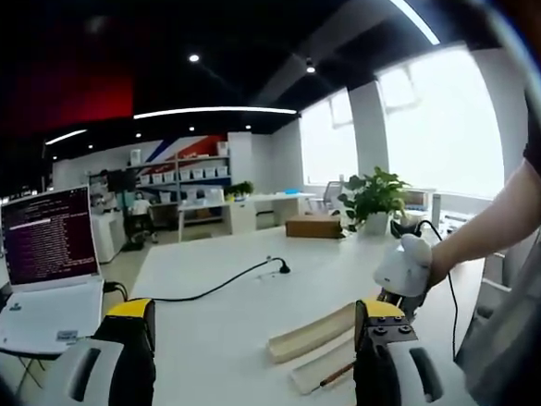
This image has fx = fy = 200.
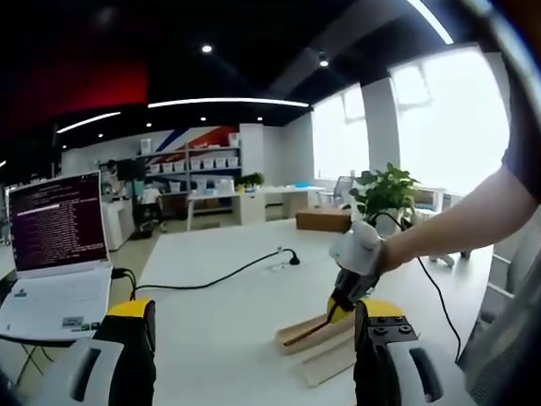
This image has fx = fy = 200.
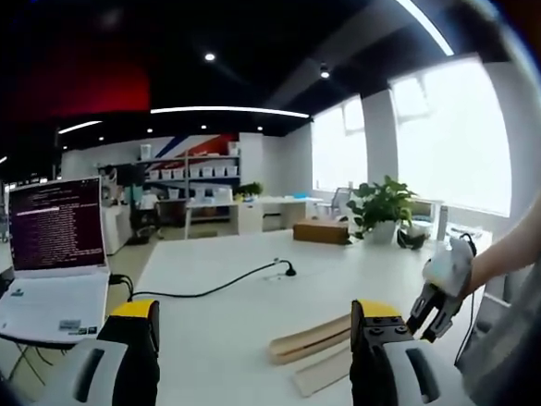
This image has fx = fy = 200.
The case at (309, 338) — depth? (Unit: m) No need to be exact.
0.3 metres

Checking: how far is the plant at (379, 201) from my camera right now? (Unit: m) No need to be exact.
0.9 metres

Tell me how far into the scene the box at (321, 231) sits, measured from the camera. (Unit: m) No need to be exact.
1.0 metres

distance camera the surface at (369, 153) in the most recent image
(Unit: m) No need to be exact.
3.0 metres

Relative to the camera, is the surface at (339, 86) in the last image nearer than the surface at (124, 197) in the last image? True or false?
true

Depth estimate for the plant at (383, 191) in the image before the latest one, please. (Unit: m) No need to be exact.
0.9 metres

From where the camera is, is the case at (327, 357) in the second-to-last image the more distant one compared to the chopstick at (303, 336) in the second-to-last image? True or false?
false

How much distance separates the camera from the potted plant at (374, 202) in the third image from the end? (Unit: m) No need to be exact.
0.9 metres

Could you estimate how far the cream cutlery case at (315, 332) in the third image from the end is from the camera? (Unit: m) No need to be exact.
0.3 metres

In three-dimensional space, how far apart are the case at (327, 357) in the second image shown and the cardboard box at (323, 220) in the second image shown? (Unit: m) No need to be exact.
0.7 metres

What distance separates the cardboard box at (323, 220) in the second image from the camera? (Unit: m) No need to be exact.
1.0 metres

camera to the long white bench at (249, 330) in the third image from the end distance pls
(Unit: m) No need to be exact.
0.4 metres

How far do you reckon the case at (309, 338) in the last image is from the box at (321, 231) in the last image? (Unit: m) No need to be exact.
0.7 metres

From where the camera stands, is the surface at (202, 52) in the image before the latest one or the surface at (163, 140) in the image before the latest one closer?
the surface at (202, 52) in the image before the latest one

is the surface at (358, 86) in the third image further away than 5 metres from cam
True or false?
false

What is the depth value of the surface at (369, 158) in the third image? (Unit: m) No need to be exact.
3.0 metres

